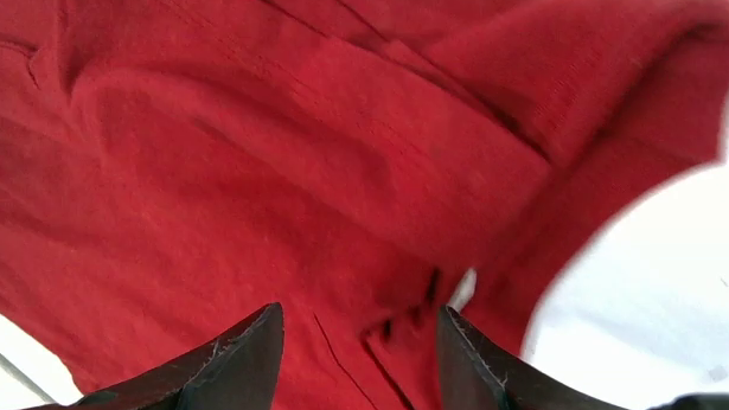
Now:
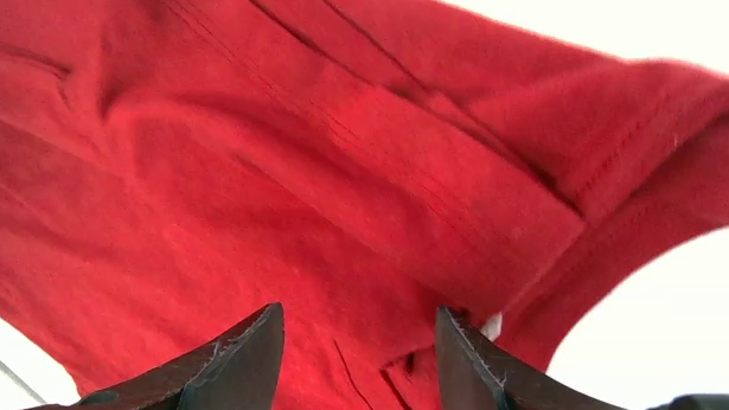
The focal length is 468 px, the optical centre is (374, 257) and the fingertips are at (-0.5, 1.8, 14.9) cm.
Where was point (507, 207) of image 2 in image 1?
[466, 152]
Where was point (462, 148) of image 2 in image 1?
[420, 95]
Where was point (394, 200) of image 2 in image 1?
[351, 154]
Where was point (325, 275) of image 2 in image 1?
[295, 242]
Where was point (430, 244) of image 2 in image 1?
[390, 197]
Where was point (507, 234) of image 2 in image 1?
[468, 180]
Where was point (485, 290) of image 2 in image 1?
[451, 244]
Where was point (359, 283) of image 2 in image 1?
[329, 248]
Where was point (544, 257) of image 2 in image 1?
[510, 202]
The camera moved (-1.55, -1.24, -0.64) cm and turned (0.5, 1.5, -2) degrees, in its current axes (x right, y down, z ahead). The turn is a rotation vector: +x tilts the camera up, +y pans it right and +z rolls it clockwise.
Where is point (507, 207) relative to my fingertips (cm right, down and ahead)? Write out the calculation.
Same point in image 1: (466, 152)
Lens distortion: small
Without the rotation = (466, 152) rotated by (-0.5, -1.5, 2) degrees = (457, 160)
Shift in x = 457 - 507 = -50 px
Pixels from centre = 457 - 374 = 83 px
Depth = (focal length * move right - pixels from centre * move ahead) / shift = (468 * (-1.55) - 83 * (-0.64)) / (-50) = (-725.4 - (-53.12)) / (-50) = -672.28 / (-50) = 13.4 cm
Right of the camera = (x - centre x) * depth / focal length = (507 - 374) * 13.4 / 468 = 3.8 cm
Down from the camera = (y - centre y) * depth / focal length = (207 - 257) * 13.4 / 468 = -1.4 cm
From the fingertips = (right, down, depth) - fingertips = (3.8, -1.4, 13.4) - (-0.5, 1.8, 14.9) = (4.3, -3.2, -1.5) cm
If I closed now, would that point be between the fingertips? no
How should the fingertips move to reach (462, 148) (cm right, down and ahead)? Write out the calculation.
Same point in image 1: (420, 95)
Lens distortion: small
Without the rotation = (420, 95) rotated by (-0.5, -1.5, 2) degrees = (413, 101)
Shift in x = 413 - 462 = -49 px
Pixels from centre = 413 - 374 = 39 px
Depth = (focal length * move right - pixels from centre * move ahead) / shift = (468 * (-1.55) - 39 * (-0.64)) / (-49) = (-725.4 - (-24.96)) / (-49) = -700.44 / (-49) = 14.3 cm
Right of the camera = (x - centre x) * depth / focal length = (462 - 374) * 14.3 / 468 = 2.7 cm
Down from the camera = (y - centre y) * depth / focal length = (148 - 257) * 14.3 / 468 = -3.3 cm
From the fingertips = (right, down, depth) - fingertips = (2.7, -3.3, 14.3) - (-0.5, 1.8, 14.9) = (3.2, -5.1, -0.6) cm
If I closed now, would that point be between the fingertips? no
